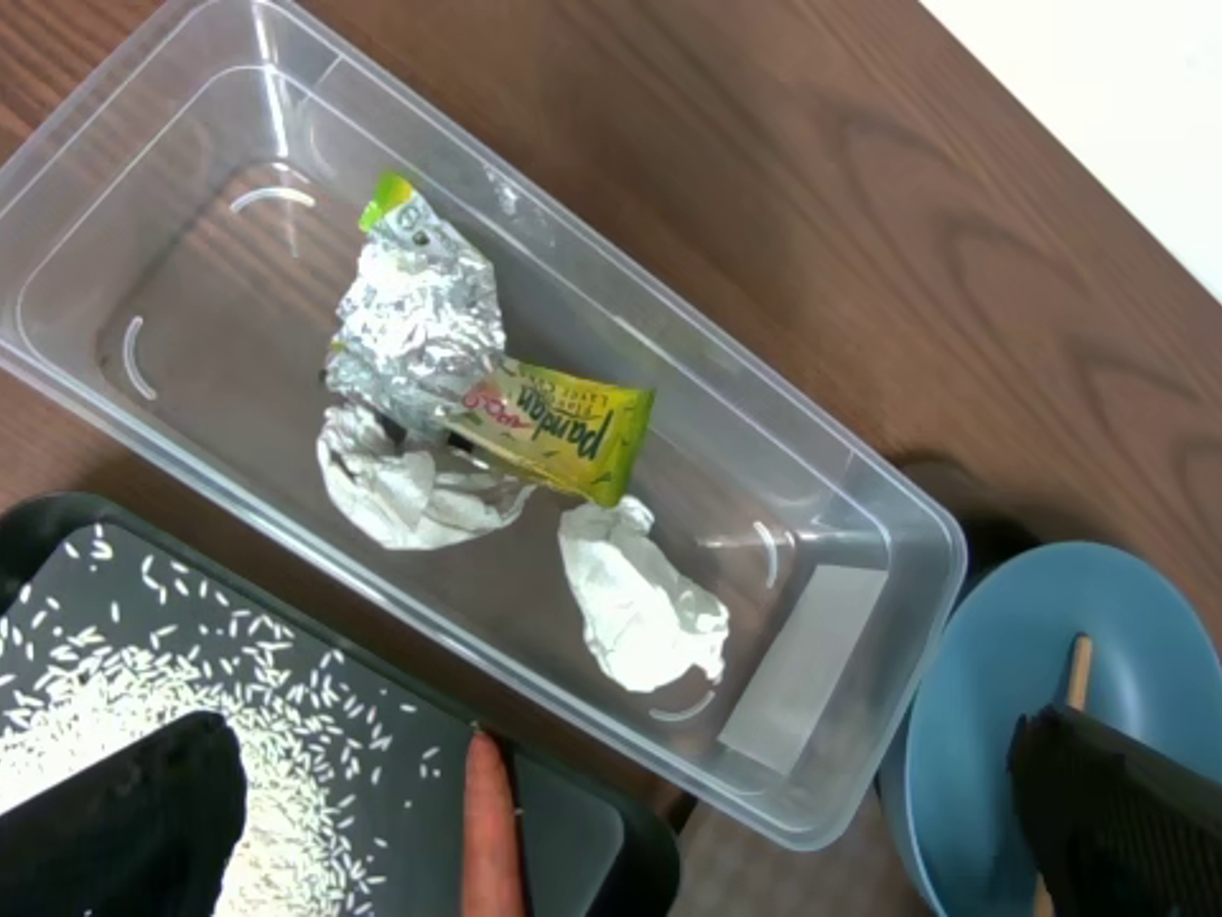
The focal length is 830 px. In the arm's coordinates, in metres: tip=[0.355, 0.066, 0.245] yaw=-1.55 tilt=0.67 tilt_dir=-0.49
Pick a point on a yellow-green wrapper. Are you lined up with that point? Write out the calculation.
Yellow-green wrapper: at (561, 424)
Going straight down, the gripper lands at: (399, 618)
Error right in the image ≈ 0.058 m
Error up in the image ≈ 0.075 m
Image right, in the arm's axes = (cos(yaw), sin(yaw)) = (cos(-1.55), sin(-1.55)) = (0.021, -1.000)
Image up, in the arm's axes = (-sin(yaw), cos(yaw)) = (1.000, 0.021)
Move = error right × image right + error up × image up = 0.058 × (0.021, -1.000) + 0.075 × (1.000, 0.021) = (0.076, -0.056) m
Target = tip + move = (0.355, 0.066) + (0.076, -0.056) = (0.431, 0.010) m
Distance to move = √(0.076² + (-0.056)²) = 0.094 m
Lined up (within 0.02 m)? 0.094 ≥ 0.02, so no
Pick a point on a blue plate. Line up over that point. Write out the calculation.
Blue plate: at (1070, 589)
Going straight down, the gripper lands at: (399, 618)
Error right in the image ≈ 0.328 m
Error up in the image ≈ 0.008 m
Image right, in the arm's axes = (cos(yaw), sin(yaw)) = (cos(-1.55), sin(-1.55)) = (0.021, -1.000)
Image up, in the arm's axes = (-sin(yaw), cos(yaw)) = (1.000, 0.021)
Move = error right × image right + error up × image up = 0.328 × (0.021, -1.000) + 0.008 × (1.000, 0.021) = (0.015, -0.328) m
Target = tip + move = (0.355, 0.066) + (0.015, -0.328) = (0.370, -0.262) m
Distance to move = √(0.015² + (-0.328)²) = 0.328 m
Lined up already (within 0.02 m)? 0.328 ≥ 0.02, so no
